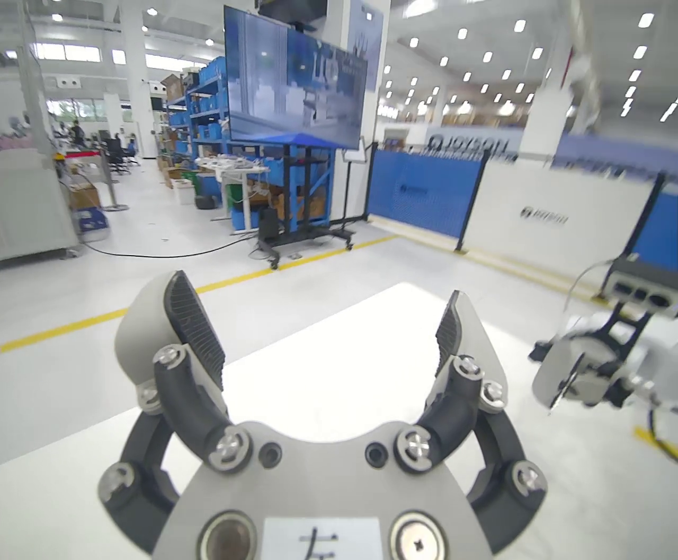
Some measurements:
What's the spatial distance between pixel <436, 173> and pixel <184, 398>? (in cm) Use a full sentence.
Pixel <436, 173> and pixel <184, 398> sit about 344.9cm from each other.
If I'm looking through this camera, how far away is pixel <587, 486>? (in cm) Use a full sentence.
In this image, the depth of pixel <587, 486> is roughly 32.0cm.
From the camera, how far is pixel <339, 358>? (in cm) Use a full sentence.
From the lens, pixel <339, 358> is about 50.9cm away.
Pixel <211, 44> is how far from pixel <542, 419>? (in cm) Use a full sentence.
Going straight from pixel <542, 419> to pixel <211, 44> covers 844.9cm.
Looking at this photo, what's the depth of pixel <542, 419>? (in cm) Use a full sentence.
Pixel <542, 419> has a depth from the camera of 41.7cm.
